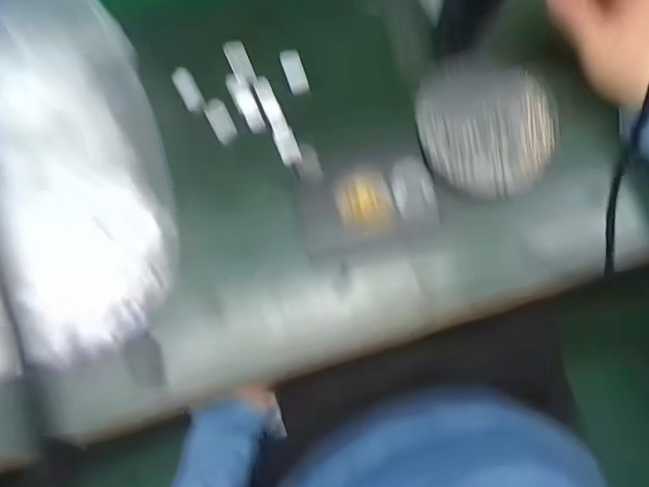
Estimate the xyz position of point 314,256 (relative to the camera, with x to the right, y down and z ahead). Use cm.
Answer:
(-0.6, 1.0, 36.4)

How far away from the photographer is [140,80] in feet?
1.278

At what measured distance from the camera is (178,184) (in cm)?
38.3

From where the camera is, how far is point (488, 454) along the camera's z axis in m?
0.362

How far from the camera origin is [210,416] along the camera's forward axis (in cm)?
44.0

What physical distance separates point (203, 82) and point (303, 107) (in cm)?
8.5

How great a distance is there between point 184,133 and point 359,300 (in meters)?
0.198

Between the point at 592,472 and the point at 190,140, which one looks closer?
the point at 592,472

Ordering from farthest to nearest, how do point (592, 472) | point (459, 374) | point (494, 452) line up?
point (459, 374) → point (494, 452) → point (592, 472)

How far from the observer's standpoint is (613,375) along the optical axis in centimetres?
54.7

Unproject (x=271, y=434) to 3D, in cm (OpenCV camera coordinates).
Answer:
(-5.1, 19.7, 49.2)

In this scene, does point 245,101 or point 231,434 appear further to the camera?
point 231,434

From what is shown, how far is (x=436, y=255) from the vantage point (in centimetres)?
35.4

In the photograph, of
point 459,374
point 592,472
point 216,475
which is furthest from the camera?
point 459,374

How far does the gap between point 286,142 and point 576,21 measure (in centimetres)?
25.2

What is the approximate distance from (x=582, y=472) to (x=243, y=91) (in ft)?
1.298

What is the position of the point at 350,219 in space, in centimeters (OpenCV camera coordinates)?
(2.1, -1.9, 34.6)

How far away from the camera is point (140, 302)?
1.193 ft

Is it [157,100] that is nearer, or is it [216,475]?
[157,100]

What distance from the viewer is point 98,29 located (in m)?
0.383

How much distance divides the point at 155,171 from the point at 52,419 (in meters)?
0.392

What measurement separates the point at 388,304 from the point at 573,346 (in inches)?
14.76

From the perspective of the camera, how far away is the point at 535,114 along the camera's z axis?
1.175ft
